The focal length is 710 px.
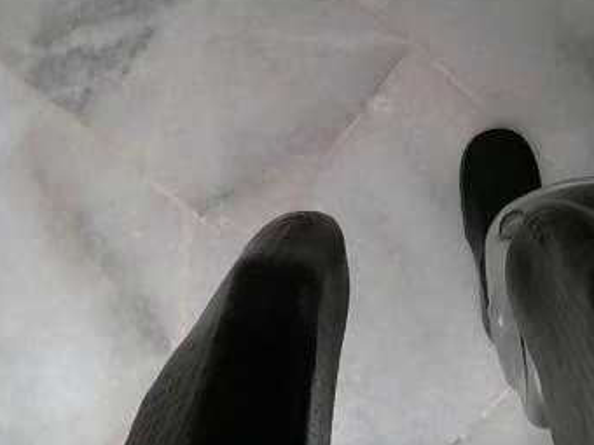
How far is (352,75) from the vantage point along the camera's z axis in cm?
63.8

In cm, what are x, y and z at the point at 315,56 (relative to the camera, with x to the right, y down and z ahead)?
(1.7, -15.1, 64.4)

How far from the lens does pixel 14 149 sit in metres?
0.72

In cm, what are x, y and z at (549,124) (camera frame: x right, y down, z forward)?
(22.3, -8.6, 60.5)

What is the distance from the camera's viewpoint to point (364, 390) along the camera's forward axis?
2.162 ft

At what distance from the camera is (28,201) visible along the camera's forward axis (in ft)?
2.36

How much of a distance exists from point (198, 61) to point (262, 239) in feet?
1.99

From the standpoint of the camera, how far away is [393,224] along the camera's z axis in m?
0.64

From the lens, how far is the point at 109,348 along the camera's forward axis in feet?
2.34

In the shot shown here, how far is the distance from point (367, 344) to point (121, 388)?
24.4 cm

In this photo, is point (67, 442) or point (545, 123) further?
point (67, 442)

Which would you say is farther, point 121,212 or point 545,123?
point 121,212

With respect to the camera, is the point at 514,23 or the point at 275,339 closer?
the point at 275,339

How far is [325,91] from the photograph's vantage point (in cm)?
64.4

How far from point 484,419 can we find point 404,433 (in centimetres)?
7.4

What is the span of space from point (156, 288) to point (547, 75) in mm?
412

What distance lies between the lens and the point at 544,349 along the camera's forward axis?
8.4 centimetres

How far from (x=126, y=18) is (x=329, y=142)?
0.741ft

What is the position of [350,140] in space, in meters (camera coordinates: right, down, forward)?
(0.049, -0.074, 0.643)

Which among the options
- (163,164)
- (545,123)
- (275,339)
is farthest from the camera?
(163,164)

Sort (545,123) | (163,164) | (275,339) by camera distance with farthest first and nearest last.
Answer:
(163,164), (545,123), (275,339)

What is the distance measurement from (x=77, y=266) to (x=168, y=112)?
174 mm

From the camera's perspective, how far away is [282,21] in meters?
0.65
